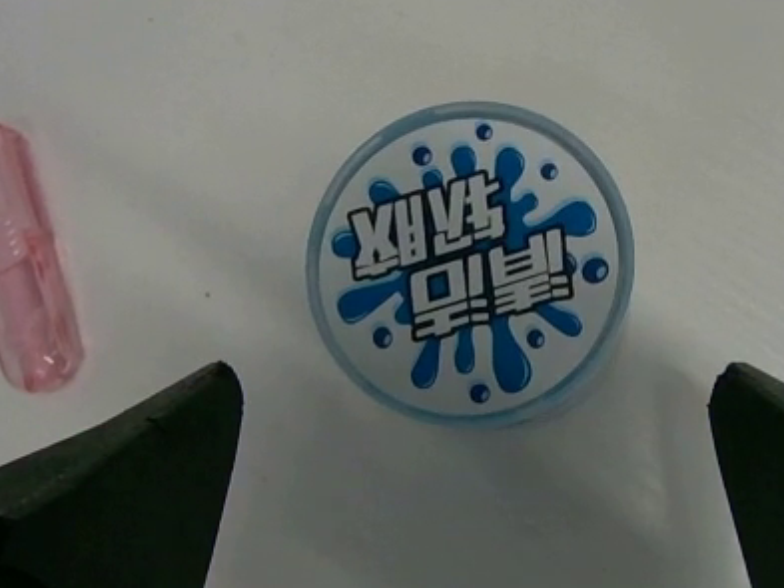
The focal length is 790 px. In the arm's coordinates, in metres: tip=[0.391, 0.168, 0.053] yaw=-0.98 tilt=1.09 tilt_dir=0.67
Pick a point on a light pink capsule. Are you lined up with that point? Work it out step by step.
Light pink capsule: pixel (8, 256)
Spot straight below the gripper: (474, 388)
Offset right in the picture ≈ -0.147 m
Offset up in the picture ≈ 0.046 m
Picture right, in the arm's axes = (cos(yaw), sin(yaw)) = (cos(-0.98), sin(-0.98)) = (0.557, -0.830)
Picture up, in the arm's axes = (-sin(yaw), cos(yaw)) = (0.830, 0.557)
Move = offset right × picture right + offset up × picture up = -0.147 × (0.557, -0.830) + 0.046 × (0.830, 0.557) = (-0.044, 0.148) m
Goal = tip + move = (0.391, 0.168) + (-0.044, 0.148) = (0.347, 0.316) m
Length of the move = √((-0.044)² + 0.148²) = 0.154 m
Lined up (within 0.02 m)? 0.154 ≥ 0.02, so no
